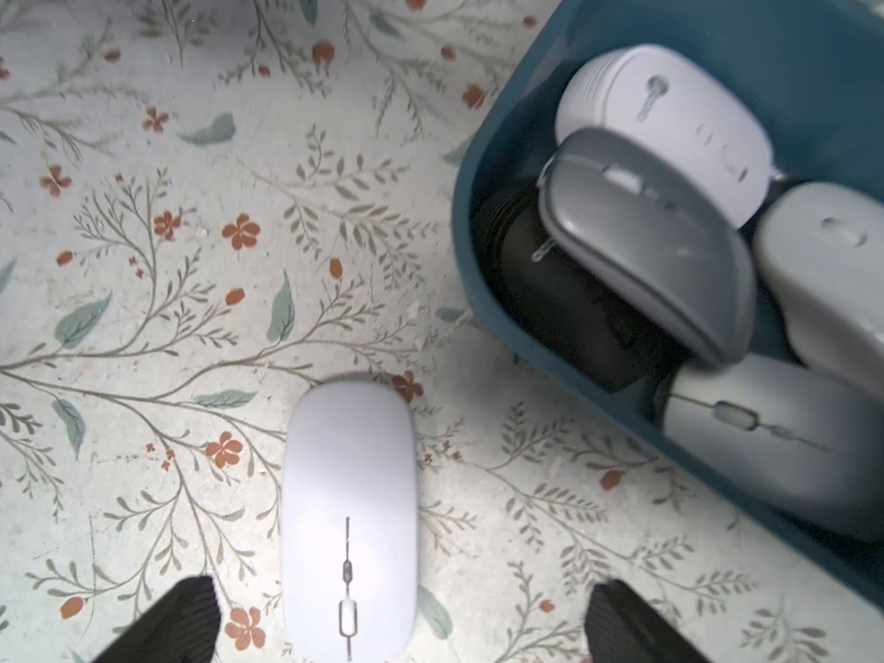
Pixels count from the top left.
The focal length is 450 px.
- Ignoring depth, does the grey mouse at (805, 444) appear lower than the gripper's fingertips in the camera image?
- No
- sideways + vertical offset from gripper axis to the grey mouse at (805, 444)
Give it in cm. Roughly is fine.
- Right by 16 cm, down by 3 cm
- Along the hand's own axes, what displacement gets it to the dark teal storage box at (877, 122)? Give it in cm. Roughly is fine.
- Right by 19 cm, up by 8 cm, forward by 14 cm
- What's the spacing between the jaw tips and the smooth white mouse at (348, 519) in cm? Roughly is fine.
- About 9 cm
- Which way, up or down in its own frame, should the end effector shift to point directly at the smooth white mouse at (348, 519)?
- Down
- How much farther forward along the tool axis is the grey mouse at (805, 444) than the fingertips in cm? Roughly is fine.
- About 9 cm
